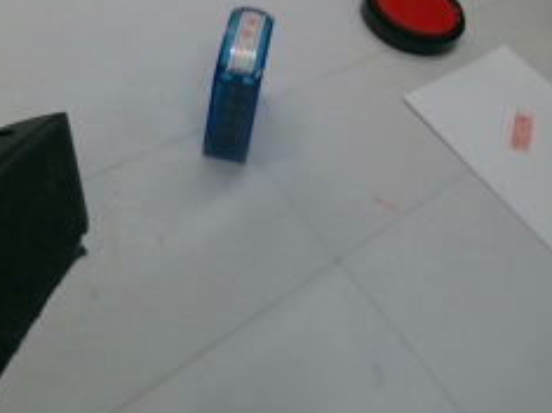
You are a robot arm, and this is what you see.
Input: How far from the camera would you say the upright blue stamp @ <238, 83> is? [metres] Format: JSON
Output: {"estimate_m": 0.212}
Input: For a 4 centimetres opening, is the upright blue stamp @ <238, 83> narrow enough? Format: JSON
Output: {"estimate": true}
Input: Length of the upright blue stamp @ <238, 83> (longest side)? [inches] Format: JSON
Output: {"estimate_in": 2.7}
